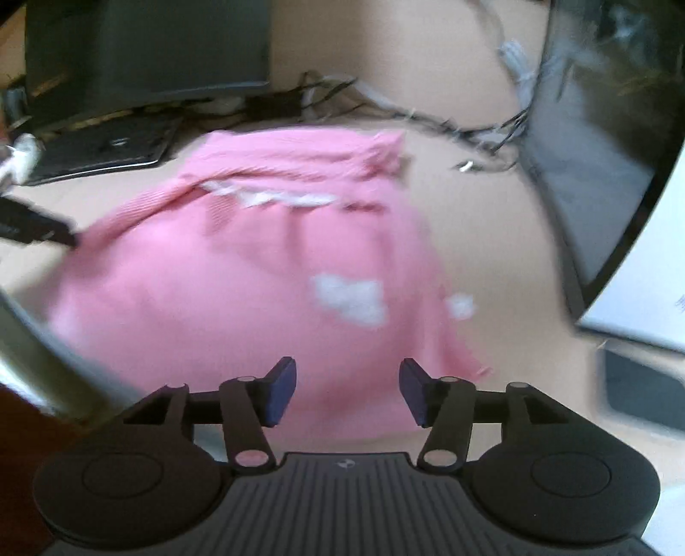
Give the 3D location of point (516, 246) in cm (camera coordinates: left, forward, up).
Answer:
(-17.7, 29.9, 4.9)

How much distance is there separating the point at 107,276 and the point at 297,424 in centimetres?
21.7

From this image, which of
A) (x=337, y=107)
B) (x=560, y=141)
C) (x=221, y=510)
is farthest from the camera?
(x=337, y=107)

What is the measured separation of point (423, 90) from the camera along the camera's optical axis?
463 mm

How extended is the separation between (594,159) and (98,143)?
71.5 centimetres

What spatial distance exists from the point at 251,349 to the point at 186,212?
0.165 meters

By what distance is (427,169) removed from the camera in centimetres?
39.3

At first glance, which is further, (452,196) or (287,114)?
(287,114)

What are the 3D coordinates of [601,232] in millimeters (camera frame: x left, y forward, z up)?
(-211, 200, 50)

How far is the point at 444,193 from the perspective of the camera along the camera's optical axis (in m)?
0.355

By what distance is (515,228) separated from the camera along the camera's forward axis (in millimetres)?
321

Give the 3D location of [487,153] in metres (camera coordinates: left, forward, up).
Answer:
(-0.227, 0.444, 0.225)

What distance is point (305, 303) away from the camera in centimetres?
23.4

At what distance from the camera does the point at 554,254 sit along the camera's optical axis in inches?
11.58

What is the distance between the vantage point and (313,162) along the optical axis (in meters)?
0.311

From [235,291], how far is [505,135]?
1.632 ft

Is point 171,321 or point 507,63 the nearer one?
point 171,321

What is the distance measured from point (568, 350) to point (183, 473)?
0.912ft

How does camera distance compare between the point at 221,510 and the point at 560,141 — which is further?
the point at 560,141

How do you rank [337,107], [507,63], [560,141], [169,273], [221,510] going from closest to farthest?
1. [221,510]
2. [169,273]
3. [560,141]
4. [507,63]
5. [337,107]

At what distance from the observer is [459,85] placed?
0.440m

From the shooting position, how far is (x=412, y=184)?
1.191 ft

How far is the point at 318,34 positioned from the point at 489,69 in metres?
0.301
